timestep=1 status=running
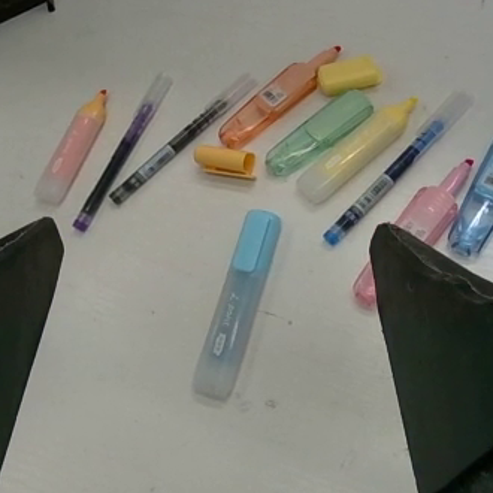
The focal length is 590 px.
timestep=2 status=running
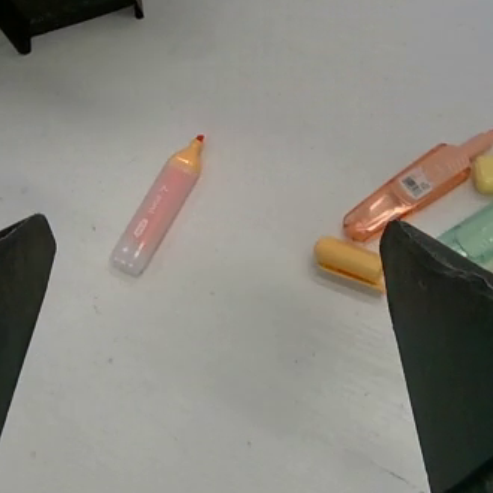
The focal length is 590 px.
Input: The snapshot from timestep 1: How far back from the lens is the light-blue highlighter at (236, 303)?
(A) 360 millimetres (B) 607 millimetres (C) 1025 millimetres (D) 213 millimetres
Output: A
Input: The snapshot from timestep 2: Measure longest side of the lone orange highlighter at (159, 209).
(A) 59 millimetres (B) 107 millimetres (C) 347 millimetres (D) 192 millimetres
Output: B
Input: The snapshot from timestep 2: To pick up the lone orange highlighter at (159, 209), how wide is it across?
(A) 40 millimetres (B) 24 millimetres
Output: B
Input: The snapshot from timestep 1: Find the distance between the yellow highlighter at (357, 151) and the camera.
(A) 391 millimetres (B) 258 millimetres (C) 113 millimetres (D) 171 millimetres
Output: A
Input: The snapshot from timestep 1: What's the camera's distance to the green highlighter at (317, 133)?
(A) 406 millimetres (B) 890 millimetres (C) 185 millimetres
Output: A
